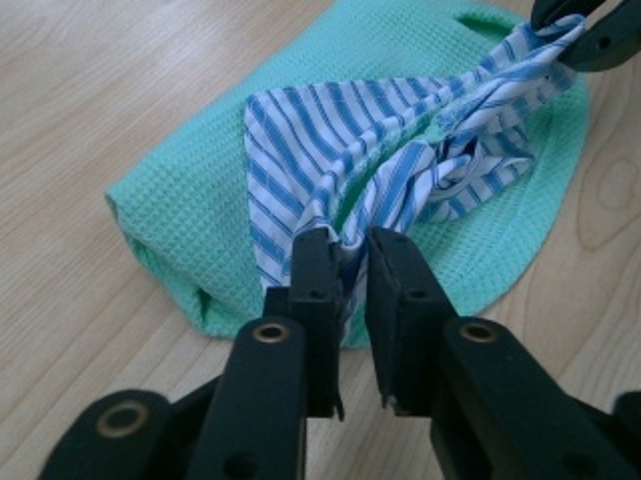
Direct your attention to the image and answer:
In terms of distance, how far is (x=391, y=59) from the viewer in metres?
0.179

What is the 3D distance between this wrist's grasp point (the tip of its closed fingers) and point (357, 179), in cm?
3.0

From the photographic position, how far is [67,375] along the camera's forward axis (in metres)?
0.140

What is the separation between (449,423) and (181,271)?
9.5 centimetres

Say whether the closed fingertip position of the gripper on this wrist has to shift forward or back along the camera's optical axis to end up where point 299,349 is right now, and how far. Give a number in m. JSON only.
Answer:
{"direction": "back", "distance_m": 0.050}

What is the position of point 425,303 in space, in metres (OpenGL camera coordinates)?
(0.017, -0.011, -0.073)

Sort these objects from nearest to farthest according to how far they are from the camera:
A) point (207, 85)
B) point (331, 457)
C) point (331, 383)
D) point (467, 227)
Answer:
point (331, 383) → point (331, 457) → point (467, 227) → point (207, 85)

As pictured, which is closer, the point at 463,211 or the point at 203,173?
the point at 203,173

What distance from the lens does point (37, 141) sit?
18.7cm

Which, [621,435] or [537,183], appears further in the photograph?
[537,183]

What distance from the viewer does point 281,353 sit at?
0.207 ft

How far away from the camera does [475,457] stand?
6.3cm

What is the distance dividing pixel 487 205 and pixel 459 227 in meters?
0.014

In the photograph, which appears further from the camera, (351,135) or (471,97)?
(351,135)

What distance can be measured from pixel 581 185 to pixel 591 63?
5.0 centimetres

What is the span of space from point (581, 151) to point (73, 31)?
24.6 centimetres

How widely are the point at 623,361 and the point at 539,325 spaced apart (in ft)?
0.083

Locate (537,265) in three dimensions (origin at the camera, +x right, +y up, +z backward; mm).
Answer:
(74, -9, -150)

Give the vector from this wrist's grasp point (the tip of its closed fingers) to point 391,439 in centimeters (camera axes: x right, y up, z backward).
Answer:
(1.5, -5.1, -1.4)

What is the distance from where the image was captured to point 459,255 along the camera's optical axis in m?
0.150

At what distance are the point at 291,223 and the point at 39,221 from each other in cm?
11.2

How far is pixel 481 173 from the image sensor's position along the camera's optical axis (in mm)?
156

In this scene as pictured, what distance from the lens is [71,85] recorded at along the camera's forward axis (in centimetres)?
20.2

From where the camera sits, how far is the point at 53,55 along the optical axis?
0.696ft

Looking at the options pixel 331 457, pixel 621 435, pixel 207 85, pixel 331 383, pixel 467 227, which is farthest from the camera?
pixel 207 85

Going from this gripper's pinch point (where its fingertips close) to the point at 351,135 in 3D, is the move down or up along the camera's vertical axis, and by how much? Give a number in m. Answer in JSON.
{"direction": "up", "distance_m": 0.045}

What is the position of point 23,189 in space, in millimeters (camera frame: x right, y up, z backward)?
(-124, 21, -175)
